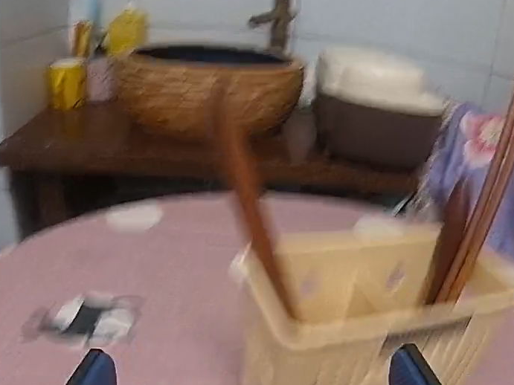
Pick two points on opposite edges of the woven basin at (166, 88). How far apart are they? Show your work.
True size ≈ 34.1 cm
Opposite edges: (117, 88), (298, 99)
Apparent size = sqrt((298 - 117)^2 + (99 - 88)^2) = 181 px
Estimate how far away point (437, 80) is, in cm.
116.5
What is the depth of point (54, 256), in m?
0.47
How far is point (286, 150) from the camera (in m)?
0.82
